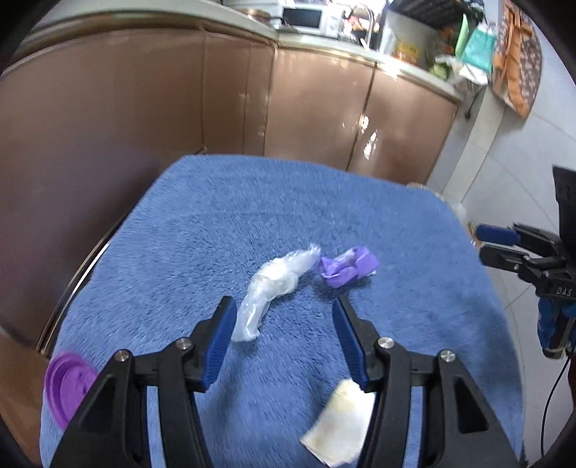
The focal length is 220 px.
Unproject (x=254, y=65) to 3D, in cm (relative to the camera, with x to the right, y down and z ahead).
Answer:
(-10.9, -62.8, 59.9)

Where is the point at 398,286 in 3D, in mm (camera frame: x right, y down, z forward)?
(133, 52, 234)

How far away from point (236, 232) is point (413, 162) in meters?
1.086

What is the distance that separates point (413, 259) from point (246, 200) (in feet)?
0.809

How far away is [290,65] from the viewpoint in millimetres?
765

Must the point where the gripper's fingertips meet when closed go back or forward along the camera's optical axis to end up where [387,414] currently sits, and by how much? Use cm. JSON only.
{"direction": "back", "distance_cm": 8.7}

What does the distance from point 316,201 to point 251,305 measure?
199 millimetres

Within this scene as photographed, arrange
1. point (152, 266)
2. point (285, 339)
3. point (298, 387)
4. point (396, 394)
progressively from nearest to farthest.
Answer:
point (396, 394) < point (298, 387) < point (285, 339) < point (152, 266)

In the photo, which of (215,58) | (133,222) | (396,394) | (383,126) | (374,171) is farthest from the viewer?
(374,171)

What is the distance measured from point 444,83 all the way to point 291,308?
113.8 cm

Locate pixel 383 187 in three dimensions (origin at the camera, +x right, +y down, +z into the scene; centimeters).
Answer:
(18.7, -10.3, 38.3)

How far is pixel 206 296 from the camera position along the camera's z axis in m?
0.198

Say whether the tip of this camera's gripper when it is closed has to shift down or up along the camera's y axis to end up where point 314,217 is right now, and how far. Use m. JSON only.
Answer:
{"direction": "up", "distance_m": 0.068}

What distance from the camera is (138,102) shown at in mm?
239

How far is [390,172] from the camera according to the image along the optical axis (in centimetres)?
104.0

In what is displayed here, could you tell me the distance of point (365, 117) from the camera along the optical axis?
0.873 meters

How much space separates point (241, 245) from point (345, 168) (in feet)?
3.275

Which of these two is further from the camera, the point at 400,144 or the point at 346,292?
the point at 400,144

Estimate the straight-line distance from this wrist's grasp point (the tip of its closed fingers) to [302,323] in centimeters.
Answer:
7.6

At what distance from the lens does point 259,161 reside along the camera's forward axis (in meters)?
0.376

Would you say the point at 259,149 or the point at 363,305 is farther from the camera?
the point at 259,149

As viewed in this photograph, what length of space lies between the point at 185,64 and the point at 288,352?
1.649 ft

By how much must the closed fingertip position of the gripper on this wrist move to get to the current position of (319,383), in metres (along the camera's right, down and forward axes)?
(0.029, 0.082, 0.025)

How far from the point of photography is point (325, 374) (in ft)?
0.529

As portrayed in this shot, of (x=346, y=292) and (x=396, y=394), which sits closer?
(x=396, y=394)

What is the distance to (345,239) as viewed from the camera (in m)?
0.275

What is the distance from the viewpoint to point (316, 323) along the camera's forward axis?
0.636ft
